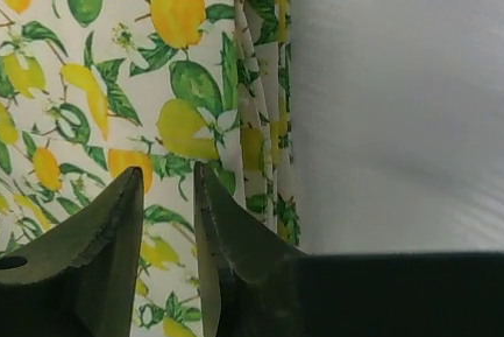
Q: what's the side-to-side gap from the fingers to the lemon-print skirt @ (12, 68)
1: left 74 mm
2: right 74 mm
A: 1
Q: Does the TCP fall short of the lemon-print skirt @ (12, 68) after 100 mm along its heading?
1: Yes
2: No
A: 2
